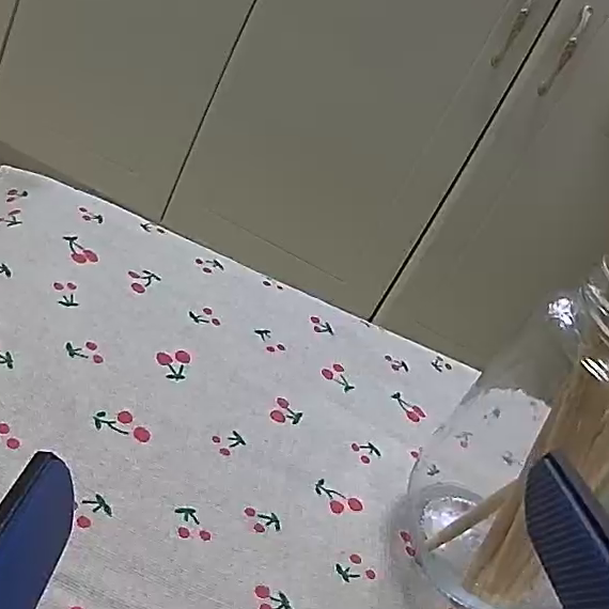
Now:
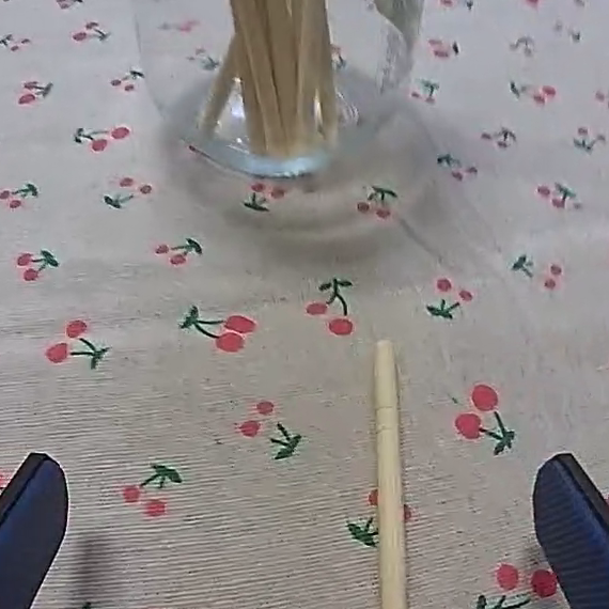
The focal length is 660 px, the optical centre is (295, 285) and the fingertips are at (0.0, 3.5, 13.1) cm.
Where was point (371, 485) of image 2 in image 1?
out of view
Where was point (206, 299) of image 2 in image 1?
out of view
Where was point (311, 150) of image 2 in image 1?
[502, 603]
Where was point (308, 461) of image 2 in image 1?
out of view
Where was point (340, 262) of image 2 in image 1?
out of view
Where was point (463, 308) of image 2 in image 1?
out of view
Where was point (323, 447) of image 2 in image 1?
out of view
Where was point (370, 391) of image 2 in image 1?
out of view
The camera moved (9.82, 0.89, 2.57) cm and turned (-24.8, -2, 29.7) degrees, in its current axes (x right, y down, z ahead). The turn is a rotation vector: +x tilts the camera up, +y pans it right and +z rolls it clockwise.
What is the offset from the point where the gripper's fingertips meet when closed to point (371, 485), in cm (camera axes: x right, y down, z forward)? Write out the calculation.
Same point in image 1: out of view, so can't triangulate
Depth by eye ≈ 13.9 cm
Right of the camera ≈ 1.7 cm
Down from the camera ≈ 4.4 cm
Offset = (right, down, depth) − fingertips = (1.7, 4.4, 13.9) − (0.0, 3.5, 13.1) = (1.7, 0.9, 0.8) cm
Would the fingertips close on that exact spot? maybe
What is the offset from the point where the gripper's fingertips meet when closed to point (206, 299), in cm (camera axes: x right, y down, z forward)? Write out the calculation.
Same point in image 1: out of view, so can't triangulate
Depth by eye ≈ 17.0 cm
Right of the camera = (x − centre x) × depth / focal length = (206 − 295) × 17.0 / 660 = -2.3 cm
Down from the camera = (y − centre y) × depth / focal length = (299 − 285) × 17.0 / 660 = 0.4 cm
Offset = (right, down, depth) − fingertips = (-2.3, 0.4, 17.0) − (0.0, 3.5, 13.1) = (-2.3, -3.1, 3.9) cm
Would the fingertips close on that exact spot? no
